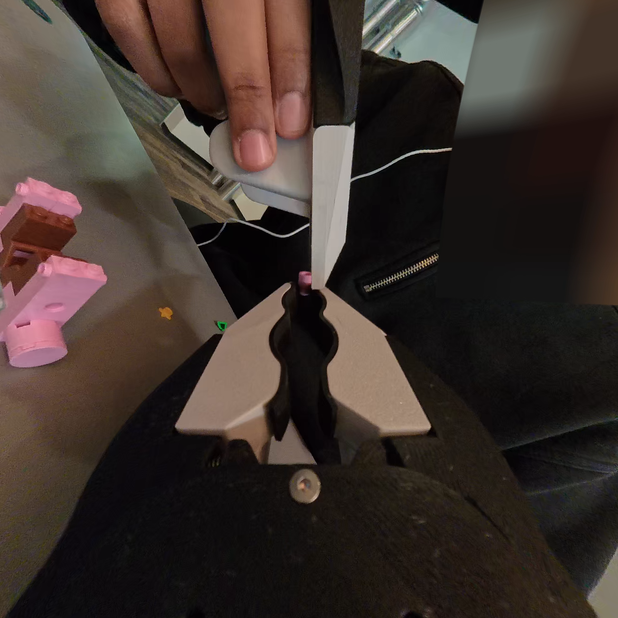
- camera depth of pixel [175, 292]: 0.21 m.
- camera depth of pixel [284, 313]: 0.11 m.
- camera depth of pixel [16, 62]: 0.21 m.
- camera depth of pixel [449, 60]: 2.22 m.
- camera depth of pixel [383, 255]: 0.24 m.
